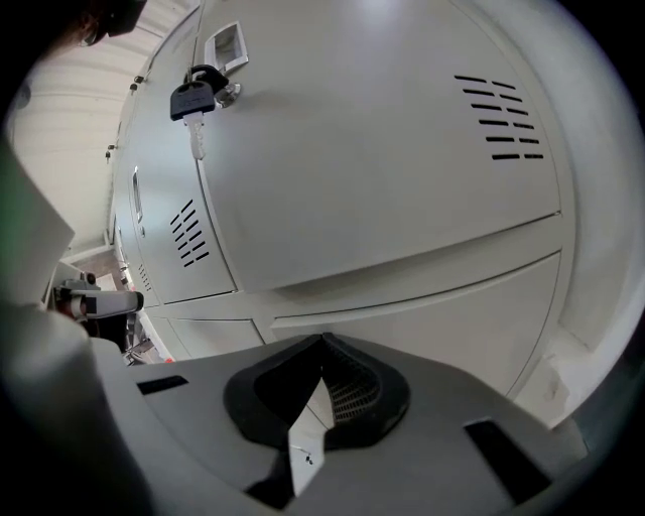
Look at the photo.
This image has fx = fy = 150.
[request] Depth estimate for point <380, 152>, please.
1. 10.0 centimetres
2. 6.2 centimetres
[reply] 2
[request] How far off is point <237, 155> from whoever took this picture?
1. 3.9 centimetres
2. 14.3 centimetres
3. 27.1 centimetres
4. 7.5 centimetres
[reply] 4
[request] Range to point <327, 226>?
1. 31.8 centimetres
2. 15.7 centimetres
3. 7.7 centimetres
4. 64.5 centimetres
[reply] 3
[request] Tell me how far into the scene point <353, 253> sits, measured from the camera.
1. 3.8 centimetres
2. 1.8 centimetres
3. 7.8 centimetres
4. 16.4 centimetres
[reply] 3
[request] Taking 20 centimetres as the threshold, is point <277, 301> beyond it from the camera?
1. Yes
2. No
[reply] 2
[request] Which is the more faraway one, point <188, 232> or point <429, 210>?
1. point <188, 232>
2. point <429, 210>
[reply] 1
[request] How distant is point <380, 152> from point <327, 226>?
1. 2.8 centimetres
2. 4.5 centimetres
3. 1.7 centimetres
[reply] 2
